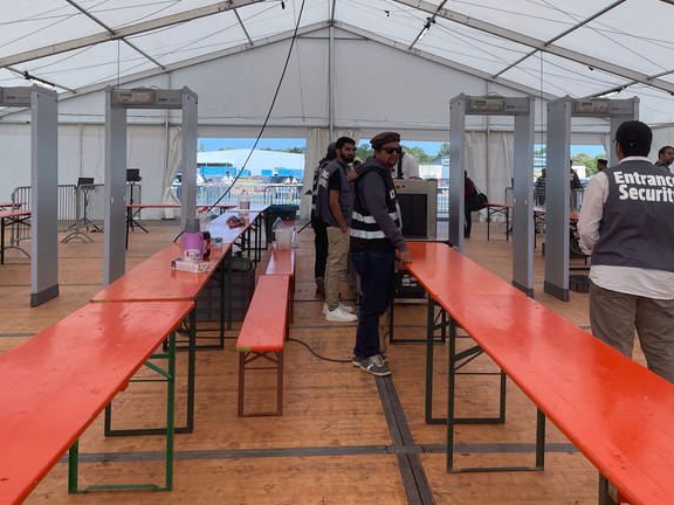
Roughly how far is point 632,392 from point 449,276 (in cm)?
170

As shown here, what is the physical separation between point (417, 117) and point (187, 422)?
1290 cm

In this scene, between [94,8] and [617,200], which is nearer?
[617,200]

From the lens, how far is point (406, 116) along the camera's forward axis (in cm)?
1488

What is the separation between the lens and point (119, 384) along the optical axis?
5.26 feet

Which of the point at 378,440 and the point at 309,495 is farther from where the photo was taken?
the point at 378,440

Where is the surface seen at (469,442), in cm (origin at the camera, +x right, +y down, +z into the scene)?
(58, 82, 273)

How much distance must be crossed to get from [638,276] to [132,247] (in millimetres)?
8986

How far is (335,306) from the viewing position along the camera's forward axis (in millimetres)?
5166

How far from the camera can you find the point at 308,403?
322 centimetres

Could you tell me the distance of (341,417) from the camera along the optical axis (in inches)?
119

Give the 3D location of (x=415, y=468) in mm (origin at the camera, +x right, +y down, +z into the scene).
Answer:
(309, 843, 2473)

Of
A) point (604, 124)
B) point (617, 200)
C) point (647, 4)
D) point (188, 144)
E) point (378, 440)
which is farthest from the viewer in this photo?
point (604, 124)

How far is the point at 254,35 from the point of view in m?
14.0

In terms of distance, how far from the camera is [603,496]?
1.35 m

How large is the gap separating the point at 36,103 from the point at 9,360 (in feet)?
14.3

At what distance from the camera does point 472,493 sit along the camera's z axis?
88.9 inches

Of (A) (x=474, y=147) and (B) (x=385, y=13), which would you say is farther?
(A) (x=474, y=147)

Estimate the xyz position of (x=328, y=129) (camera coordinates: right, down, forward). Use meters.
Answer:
(-0.20, -2.85, 14.73)

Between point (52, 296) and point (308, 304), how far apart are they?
232 centimetres

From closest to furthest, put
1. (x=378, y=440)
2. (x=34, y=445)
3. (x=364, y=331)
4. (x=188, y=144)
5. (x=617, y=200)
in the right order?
(x=34, y=445) → (x=617, y=200) → (x=378, y=440) → (x=364, y=331) → (x=188, y=144)

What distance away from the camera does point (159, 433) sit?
2.87 m

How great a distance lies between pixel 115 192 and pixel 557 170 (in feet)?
13.8
